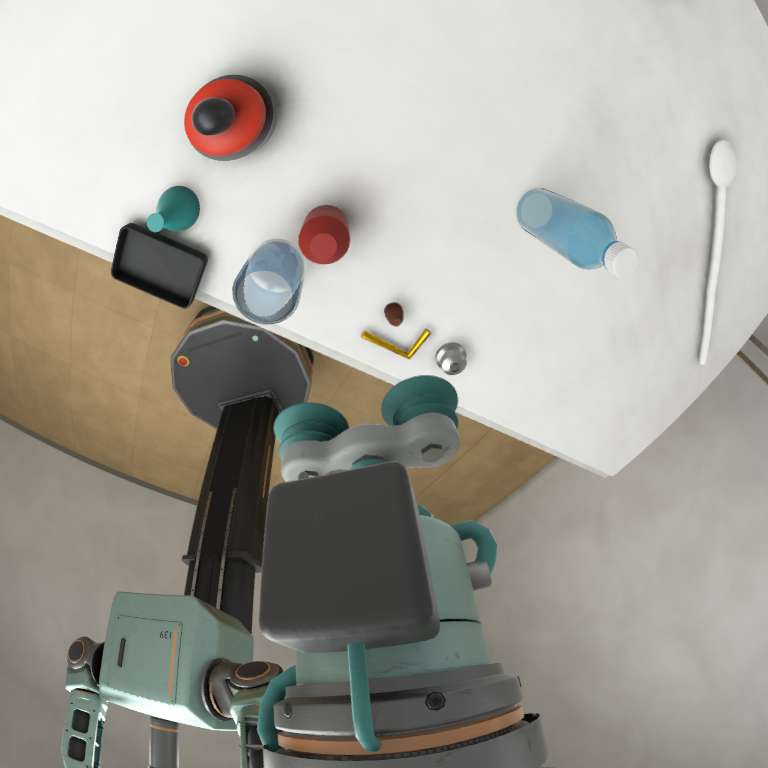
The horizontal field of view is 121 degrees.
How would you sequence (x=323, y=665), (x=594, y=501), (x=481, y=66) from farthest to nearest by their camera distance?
(x=594, y=501) → (x=481, y=66) → (x=323, y=665)

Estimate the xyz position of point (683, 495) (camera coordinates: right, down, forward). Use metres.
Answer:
(1.586, 0.590, 1.406)

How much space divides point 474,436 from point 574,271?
1627 millimetres

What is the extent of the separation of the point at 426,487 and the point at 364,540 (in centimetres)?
233.8

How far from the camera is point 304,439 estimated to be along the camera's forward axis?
13.7 centimetres

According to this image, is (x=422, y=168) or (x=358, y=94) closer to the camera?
(x=358, y=94)

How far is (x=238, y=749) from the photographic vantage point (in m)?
1.151

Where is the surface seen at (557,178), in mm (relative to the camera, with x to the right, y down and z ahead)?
(229, -271, 389)

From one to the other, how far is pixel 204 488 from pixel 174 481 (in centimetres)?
130.6

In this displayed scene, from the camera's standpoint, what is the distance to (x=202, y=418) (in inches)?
54.43

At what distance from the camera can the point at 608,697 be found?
117.7 centimetres

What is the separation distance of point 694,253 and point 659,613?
1.823 m

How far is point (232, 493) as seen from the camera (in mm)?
987

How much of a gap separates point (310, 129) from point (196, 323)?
1057mm

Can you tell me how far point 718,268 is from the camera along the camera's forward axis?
1.496 feet

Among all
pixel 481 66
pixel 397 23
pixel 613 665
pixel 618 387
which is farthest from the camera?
pixel 613 665

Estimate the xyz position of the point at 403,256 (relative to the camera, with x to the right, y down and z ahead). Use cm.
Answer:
(2.5, -16.4, 44.8)

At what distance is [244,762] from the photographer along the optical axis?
8.86 inches

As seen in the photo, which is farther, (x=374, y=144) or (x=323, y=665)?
(x=374, y=144)

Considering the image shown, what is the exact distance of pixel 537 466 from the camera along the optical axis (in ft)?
7.605

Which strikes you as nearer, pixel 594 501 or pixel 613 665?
pixel 613 665

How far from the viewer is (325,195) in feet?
1.269

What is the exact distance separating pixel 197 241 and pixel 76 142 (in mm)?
237
